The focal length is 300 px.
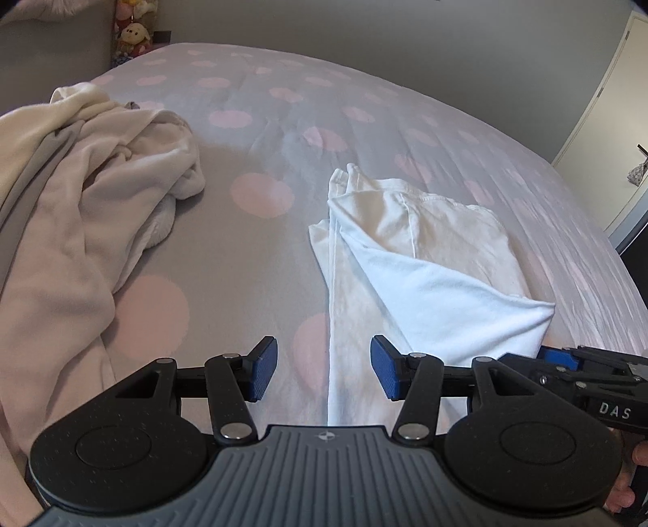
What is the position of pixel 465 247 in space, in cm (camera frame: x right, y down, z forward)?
(16.4, -2.7, 32.6)

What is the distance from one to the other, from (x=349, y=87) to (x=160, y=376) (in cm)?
78.5

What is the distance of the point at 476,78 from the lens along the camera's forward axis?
1.451 meters

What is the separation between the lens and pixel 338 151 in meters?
0.411

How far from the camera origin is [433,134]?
0.616m

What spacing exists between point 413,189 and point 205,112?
0.333 m

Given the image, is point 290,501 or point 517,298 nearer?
point 290,501

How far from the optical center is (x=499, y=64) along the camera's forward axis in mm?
1349

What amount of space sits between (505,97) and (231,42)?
1.786 meters

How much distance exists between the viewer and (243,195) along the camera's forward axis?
0.983 feet

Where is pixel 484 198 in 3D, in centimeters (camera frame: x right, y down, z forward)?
(28.2, -12.8, 47.3)

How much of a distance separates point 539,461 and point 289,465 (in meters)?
0.052

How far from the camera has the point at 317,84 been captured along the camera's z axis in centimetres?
61.2

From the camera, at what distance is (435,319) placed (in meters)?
0.215

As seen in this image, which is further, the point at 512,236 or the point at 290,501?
the point at 512,236

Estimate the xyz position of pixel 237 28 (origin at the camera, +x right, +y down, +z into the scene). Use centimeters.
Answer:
(-50.3, -137.6, 124.8)

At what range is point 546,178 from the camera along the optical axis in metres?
0.818

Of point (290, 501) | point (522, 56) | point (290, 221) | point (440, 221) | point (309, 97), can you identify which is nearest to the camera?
point (290, 501)

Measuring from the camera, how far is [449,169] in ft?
1.646

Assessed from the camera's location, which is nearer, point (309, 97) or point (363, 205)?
point (363, 205)

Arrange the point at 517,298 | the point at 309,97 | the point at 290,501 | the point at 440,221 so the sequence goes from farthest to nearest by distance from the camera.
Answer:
the point at 309,97 > the point at 440,221 > the point at 517,298 > the point at 290,501

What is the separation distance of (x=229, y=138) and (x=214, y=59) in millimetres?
485

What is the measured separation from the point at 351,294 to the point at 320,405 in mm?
101
